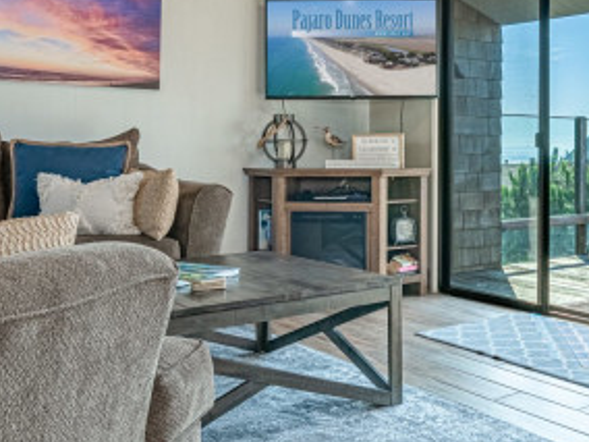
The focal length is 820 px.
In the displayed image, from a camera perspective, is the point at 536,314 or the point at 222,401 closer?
the point at 222,401

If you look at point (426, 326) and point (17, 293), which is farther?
point (426, 326)

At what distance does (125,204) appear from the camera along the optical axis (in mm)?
4300

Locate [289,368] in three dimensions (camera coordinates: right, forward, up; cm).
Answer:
(-1, 356, -63)

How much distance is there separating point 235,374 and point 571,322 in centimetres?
241

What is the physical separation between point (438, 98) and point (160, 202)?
2159 millimetres

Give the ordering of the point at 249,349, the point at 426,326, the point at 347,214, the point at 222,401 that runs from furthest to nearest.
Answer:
the point at 347,214, the point at 426,326, the point at 249,349, the point at 222,401

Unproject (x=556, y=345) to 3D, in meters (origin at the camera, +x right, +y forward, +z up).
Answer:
(1.25, 3.76, -0.60)

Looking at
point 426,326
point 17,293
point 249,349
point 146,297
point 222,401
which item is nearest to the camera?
point 17,293

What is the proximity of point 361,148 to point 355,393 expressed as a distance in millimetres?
2793

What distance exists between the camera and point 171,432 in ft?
5.39

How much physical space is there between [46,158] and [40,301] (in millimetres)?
3530

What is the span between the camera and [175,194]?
4.27 meters

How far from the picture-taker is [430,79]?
529 centimetres

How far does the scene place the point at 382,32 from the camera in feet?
17.7

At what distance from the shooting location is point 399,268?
17.8 ft

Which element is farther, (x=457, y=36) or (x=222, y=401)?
(x=457, y=36)

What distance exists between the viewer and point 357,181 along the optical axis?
5.37m

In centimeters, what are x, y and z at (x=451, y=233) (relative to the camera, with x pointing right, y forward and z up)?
(106, 550, -8)

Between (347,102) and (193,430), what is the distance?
4.47m

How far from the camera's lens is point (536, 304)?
4.74 metres

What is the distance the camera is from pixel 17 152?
180 inches

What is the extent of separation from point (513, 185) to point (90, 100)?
2.52 m
